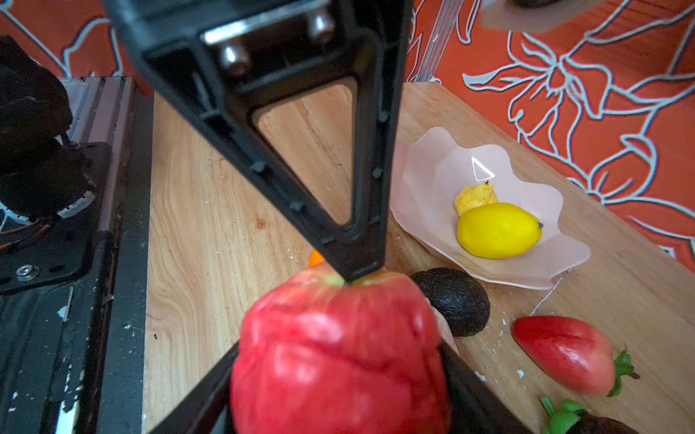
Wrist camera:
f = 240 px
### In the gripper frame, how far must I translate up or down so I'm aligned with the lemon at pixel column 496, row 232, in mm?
Down 55 millimetres.

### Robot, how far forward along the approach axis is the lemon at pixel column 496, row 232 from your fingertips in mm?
Approx. 177 millimetres.

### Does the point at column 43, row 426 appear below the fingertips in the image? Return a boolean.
True.

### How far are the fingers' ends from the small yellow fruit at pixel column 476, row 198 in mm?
Approx. 303 millimetres.

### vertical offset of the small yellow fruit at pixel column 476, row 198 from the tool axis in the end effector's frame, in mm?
Down 43 millimetres.

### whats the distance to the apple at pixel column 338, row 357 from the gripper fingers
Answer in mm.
Approx. 35 millimetres.

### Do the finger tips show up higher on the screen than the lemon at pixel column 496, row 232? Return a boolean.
False.

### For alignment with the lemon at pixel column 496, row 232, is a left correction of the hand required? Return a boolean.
False

